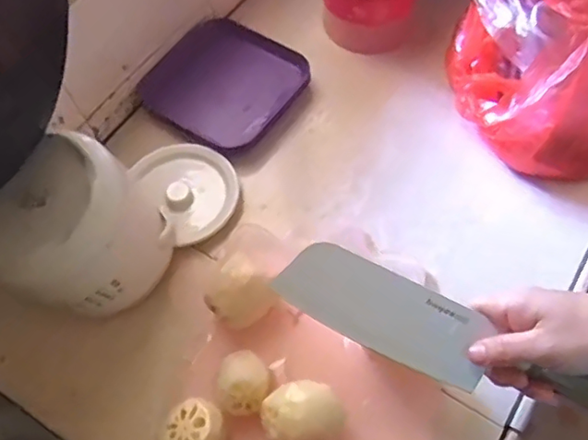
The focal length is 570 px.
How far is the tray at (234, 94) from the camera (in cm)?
61.6
